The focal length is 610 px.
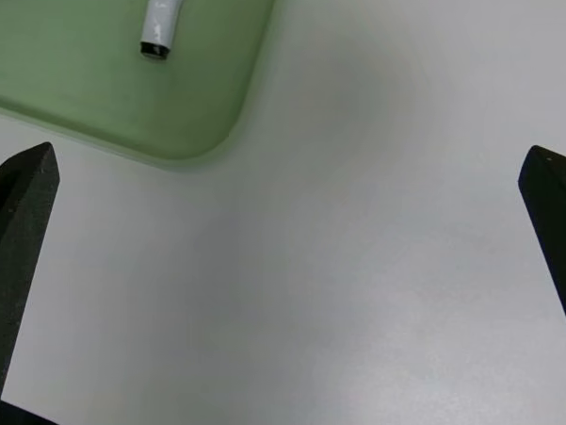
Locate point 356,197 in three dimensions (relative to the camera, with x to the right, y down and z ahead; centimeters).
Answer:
(3.3, -0.7, 28.8)

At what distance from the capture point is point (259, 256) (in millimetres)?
293

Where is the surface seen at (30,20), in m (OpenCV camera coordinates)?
(-0.129, -0.098, 0.300)

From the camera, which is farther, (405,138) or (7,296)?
(405,138)

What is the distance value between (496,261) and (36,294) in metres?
0.223

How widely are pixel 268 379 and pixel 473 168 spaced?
0.136 metres

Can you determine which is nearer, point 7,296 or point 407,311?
point 7,296

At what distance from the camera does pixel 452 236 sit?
284 millimetres

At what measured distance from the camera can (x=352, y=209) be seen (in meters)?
0.288

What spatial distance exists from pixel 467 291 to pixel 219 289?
11.4 cm

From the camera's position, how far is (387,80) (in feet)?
0.937

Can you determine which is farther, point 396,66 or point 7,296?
point 396,66

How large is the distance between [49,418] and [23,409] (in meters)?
0.020

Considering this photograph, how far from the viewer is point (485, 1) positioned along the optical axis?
281 mm

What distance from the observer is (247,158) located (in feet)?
0.959

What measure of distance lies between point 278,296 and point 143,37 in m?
0.137

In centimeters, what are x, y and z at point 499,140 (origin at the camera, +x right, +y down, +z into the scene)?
(9.6, -3.2, 28.2)

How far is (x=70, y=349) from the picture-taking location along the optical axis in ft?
0.992

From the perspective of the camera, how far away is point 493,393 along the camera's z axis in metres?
0.283

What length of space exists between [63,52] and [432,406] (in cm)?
24.6

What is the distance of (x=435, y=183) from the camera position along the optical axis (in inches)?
11.19
